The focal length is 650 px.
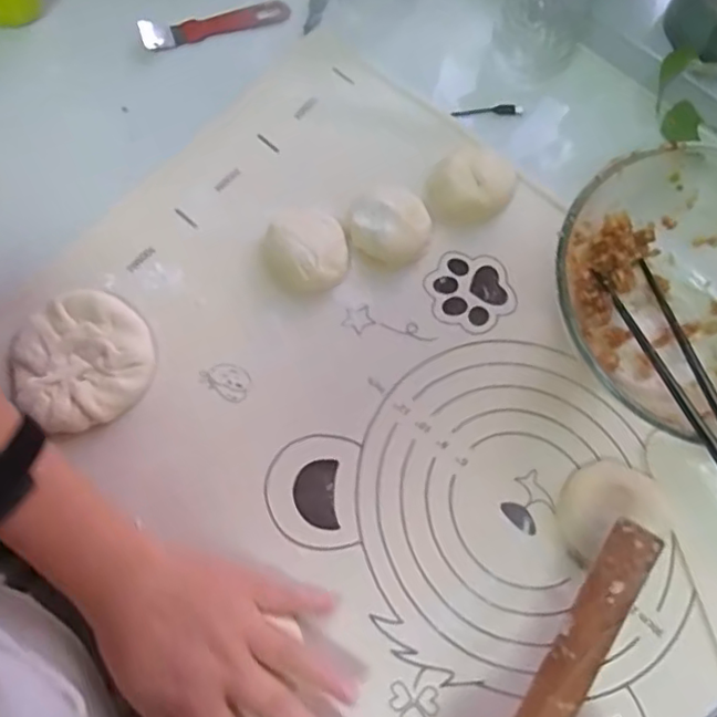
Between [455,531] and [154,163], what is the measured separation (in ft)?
1.217

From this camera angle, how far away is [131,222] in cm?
50.8

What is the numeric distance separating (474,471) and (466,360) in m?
0.080

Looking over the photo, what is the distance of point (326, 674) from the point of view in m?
0.420

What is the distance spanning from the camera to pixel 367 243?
19.75 inches

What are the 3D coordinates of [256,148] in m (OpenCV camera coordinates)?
(-0.088, -0.179, 0.527)

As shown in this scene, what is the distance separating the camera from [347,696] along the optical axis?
1.369 ft

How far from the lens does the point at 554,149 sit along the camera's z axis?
0.752 meters

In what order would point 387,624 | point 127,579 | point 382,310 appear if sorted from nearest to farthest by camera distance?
point 127,579
point 387,624
point 382,310

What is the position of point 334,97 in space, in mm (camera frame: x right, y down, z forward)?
(-22, -229, 537)

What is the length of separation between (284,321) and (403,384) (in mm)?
101

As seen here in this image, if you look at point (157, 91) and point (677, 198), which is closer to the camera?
point (677, 198)

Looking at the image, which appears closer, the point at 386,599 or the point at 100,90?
the point at 386,599

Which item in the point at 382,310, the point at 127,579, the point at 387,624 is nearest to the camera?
the point at 127,579

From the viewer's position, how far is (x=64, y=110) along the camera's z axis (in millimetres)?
540

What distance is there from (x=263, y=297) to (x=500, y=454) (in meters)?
0.210

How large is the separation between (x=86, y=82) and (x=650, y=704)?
2.080 ft

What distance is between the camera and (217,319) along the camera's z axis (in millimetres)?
494

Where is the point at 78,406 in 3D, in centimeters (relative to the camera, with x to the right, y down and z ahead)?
(-19.5, 2.9, 45.8)

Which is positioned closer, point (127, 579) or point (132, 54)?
point (127, 579)

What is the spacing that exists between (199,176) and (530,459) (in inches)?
13.40

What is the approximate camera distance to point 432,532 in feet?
1.532

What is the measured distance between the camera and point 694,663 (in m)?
0.454
